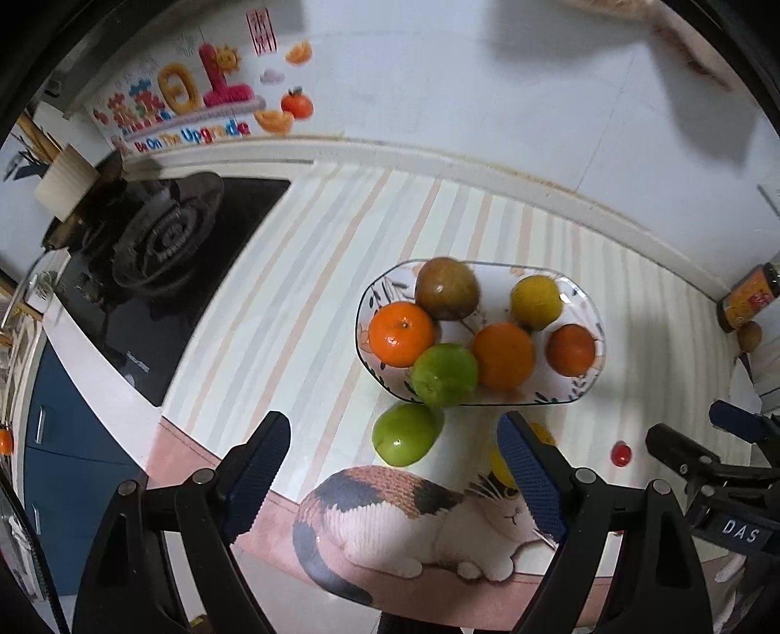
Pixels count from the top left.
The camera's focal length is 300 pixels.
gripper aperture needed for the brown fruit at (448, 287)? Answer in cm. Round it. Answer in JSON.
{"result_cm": 6}
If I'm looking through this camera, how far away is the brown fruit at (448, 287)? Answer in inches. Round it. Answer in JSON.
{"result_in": 10}
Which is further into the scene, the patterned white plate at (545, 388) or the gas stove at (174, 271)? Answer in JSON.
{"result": "gas stove"}
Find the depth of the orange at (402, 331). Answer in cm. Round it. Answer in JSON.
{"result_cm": 26}
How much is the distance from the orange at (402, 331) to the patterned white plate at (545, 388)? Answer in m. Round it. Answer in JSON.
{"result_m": 0.16}
